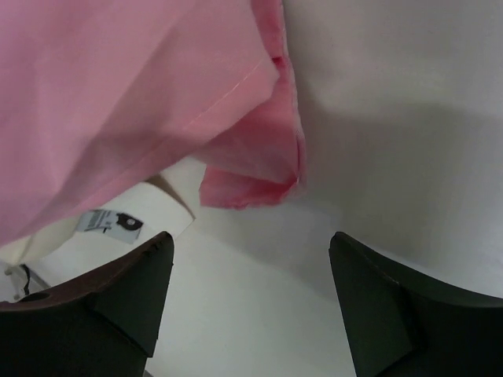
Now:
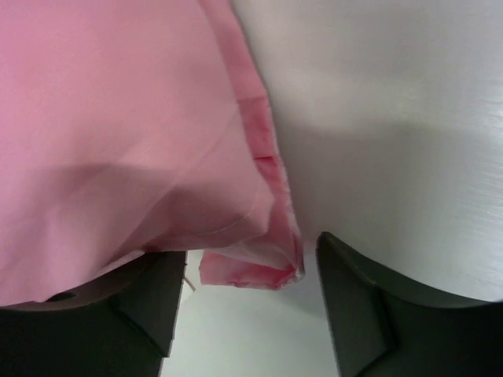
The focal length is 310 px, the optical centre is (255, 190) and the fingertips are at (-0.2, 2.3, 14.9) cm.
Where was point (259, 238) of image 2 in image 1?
[261, 139]
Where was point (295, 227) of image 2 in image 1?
[299, 130]
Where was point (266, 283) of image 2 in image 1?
[266, 201]
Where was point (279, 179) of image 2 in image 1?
[287, 80]
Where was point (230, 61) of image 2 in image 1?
out of view
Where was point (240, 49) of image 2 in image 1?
out of view
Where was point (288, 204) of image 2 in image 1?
[294, 105]
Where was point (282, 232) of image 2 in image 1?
[286, 133]
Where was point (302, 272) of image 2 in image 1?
[304, 186]
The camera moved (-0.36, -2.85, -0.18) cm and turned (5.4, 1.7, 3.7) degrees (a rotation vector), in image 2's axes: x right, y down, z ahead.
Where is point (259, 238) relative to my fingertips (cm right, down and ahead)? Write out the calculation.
In image 1: (261, 139)
Lens distortion: small
With the camera's turn undone = (261, 139) rotated by (-5.4, -1.7, -3.7) degrees = (249, 169)
Shift in y = 169 - 238 = -69 px
Pixels from centre = 169 - 190 = -21 px
Depth = (focal length * move down - pixels from centre * move ahead) / shift = (310 * (-2.85) - (-21) * (-0.18)) / (-69) = (-883.5 - 3.78) / (-69) = -887.28 / (-69) = 12.9 cm
Right of the camera = (x - centre x) * depth / focal length = (259 - 255) * 12.9 / 310 = 0.2 cm
Down from the camera = (y - centre y) * depth / focal length = (238 - 190) * 12.9 / 310 = 2.0 cm
From the fingertips = (right, down, depth) - fingertips = (0.2, 2.0, 12.9) - (-0.2, 2.3, 14.9) = (0.4, -0.3, -2.0) cm
Between the fingers? maybe
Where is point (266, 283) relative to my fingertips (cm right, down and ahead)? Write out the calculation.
In image 1: (266, 201)
Lens distortion: small
With the camera's turn undone = (266, 201) rotated by (-5.4, -1.7, -3.7) degrees = (258, 230)
Shift in y = 230 - 283 = -53 px
Pixels from centre = 230 - 190 = 40 px
Depth = (focal length * move down - pixels from centre * move ahead) / shift = (310 * (-2.85) - 40 * (-0.18)) / (-53) = (-883.5 - (-7.2)) / (-53) = -876.3 / (-53) = 16.5 cm
Right of the camera = (x - centre x) * depth / focal length = (266 - 255) * 16.5 / 310 = 0.6 cm
Down from the camera = (y - centre y) * depth / focal length = (283 - 190) * 16.5 / 310 = 5.0 cm
From the fingertips = (right, down, depth) - fingertips = (0.6, 5.0, 16.5) - (-0.2, 2.3, 14.9) = (0.8, 2.7, 1.6) cm
Between the fingers? no
